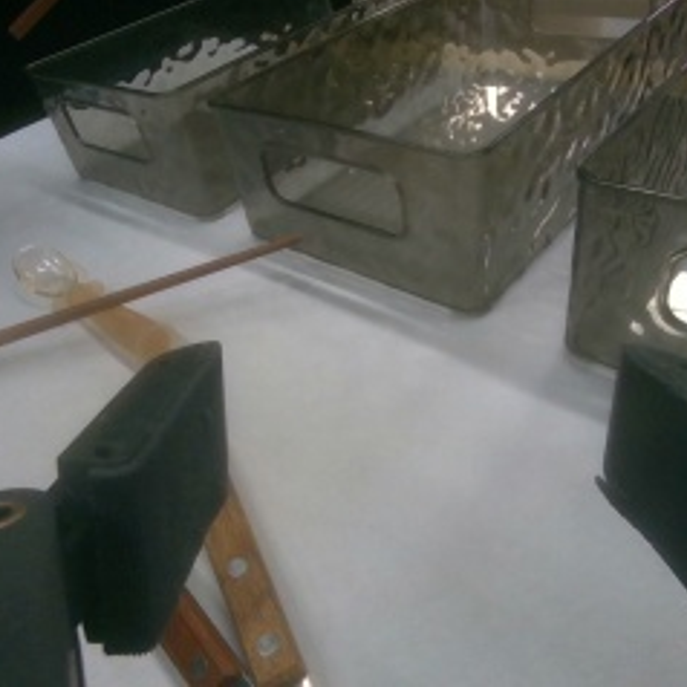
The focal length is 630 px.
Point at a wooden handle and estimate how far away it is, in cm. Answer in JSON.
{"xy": [264, 633], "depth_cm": 17.0}
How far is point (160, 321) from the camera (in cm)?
30.3
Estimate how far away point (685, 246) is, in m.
0.189
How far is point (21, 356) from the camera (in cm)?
29.8
